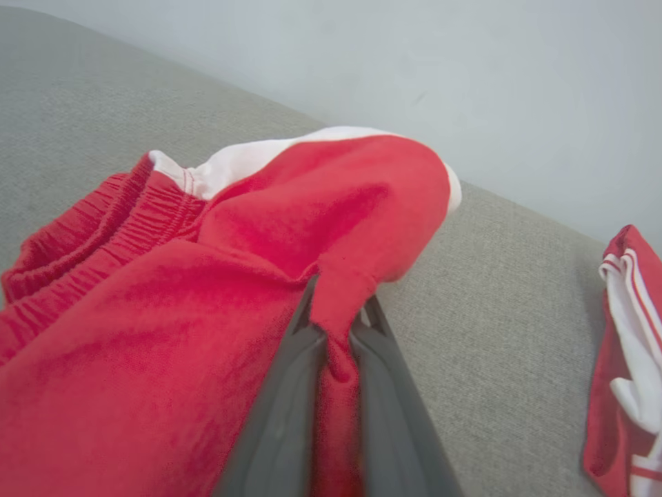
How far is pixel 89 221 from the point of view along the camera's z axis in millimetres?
159

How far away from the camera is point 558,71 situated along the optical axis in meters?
0.341

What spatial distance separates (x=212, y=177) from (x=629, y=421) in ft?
0.735

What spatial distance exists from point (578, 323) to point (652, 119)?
278 millimetres

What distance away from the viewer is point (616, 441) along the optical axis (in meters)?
0.134

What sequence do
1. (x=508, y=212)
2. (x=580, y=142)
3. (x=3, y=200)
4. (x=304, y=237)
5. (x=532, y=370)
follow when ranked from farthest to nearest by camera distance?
(x=580, y=142), (x=508, y=212), (x=3, y=200), (x=532, y=370), (x=304, y=237)

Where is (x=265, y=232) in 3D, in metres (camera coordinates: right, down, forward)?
(-0.024, -0.006, 0.129)

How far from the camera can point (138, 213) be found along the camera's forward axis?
0.490ft

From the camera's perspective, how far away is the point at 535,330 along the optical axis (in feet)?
0.616

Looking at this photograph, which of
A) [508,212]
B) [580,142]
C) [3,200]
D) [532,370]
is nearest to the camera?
[532,370]

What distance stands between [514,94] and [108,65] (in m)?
0.427

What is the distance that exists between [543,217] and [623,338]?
147mm

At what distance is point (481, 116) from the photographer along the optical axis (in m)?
0.399

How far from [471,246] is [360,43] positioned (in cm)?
31.0

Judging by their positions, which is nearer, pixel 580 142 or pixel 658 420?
pixel 658 420

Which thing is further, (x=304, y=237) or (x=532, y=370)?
(x=532, y=370)

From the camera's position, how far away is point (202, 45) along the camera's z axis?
51.9 cm

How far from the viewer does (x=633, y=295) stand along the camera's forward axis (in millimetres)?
176

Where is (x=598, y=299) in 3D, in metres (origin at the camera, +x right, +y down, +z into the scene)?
(0.183, 0.034, 0.216)

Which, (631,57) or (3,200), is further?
(631,57)

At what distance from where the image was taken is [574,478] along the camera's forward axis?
13.3cm

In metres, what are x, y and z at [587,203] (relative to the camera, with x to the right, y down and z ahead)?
(0.312, -0.055, 0.394)

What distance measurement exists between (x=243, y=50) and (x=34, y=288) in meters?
0.459
